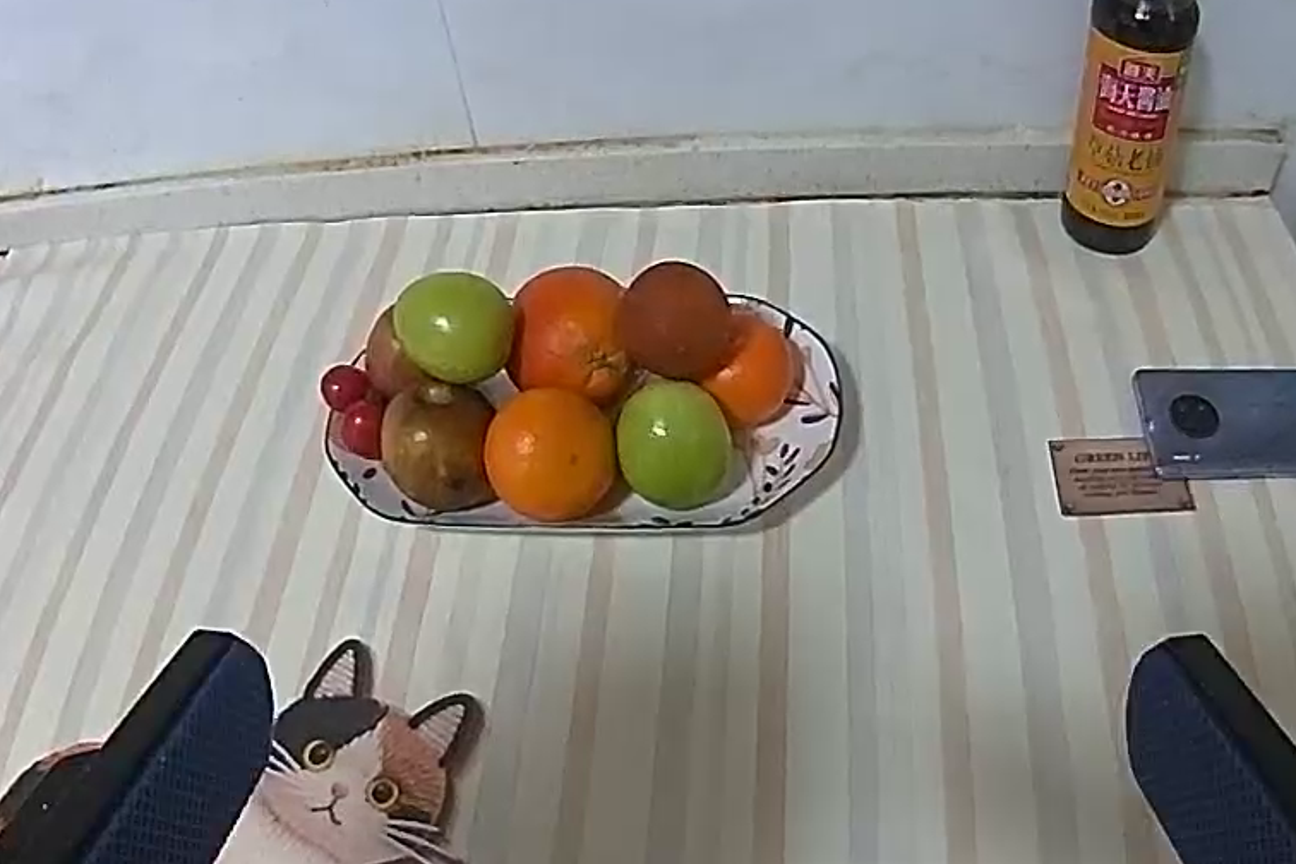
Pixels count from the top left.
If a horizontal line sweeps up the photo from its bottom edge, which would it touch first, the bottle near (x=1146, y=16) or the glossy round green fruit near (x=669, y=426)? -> the glossy round green fruit
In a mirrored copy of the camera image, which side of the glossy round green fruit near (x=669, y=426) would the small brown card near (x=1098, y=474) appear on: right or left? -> left
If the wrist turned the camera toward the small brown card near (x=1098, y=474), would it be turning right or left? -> right
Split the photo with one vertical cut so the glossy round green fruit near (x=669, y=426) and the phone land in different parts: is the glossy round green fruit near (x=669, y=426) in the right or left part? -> left
